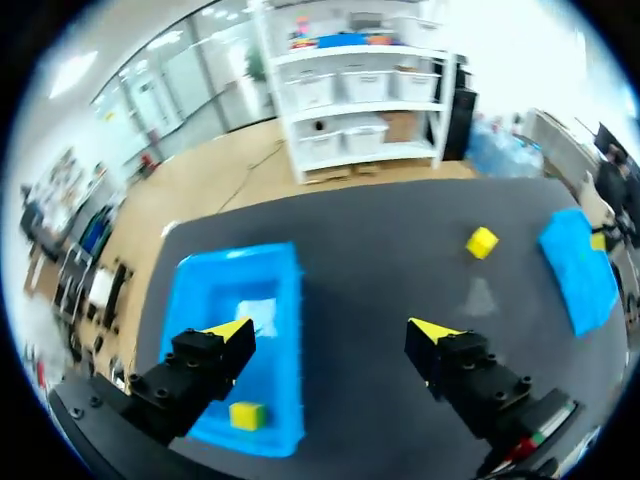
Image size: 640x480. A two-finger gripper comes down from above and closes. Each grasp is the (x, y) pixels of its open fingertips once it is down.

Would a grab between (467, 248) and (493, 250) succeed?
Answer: Yes

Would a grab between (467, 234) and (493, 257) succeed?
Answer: Yes

